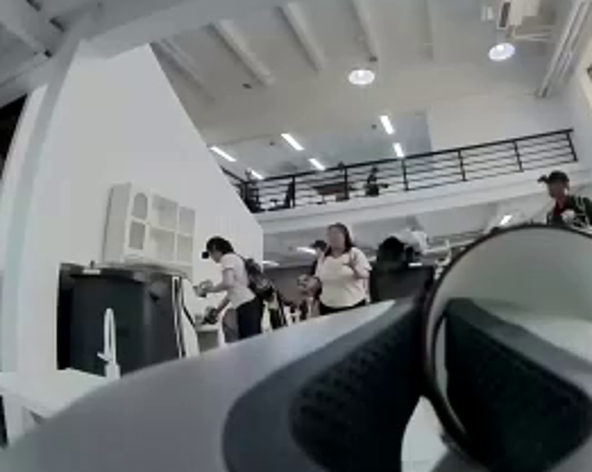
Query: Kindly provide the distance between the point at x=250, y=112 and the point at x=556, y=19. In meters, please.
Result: I'd say 7.170m.
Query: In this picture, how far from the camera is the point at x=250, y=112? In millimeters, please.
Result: Its depth is about 8079mm.
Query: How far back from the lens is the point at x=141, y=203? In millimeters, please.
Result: About 3520mm.
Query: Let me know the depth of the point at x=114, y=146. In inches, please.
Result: About 128.4in.
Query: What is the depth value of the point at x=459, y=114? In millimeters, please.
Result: About 6441mm from the camera.
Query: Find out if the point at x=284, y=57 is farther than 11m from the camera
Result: no
